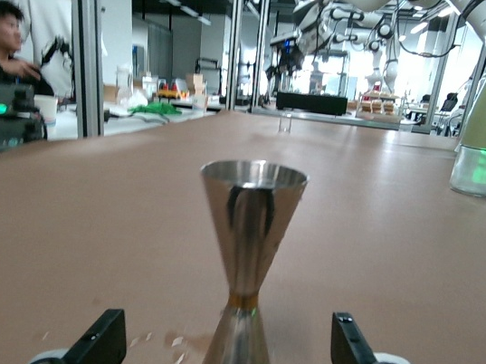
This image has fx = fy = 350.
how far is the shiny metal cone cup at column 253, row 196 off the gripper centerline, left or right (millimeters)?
right by 11 millimeters
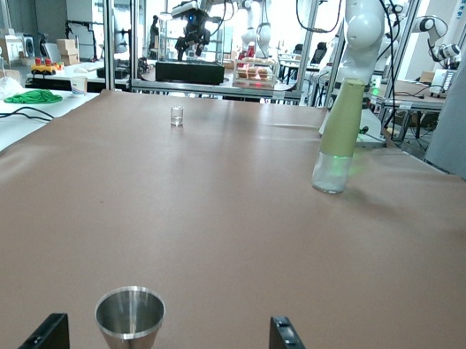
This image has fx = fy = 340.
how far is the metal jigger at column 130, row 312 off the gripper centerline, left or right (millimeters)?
left by 34 millimeters
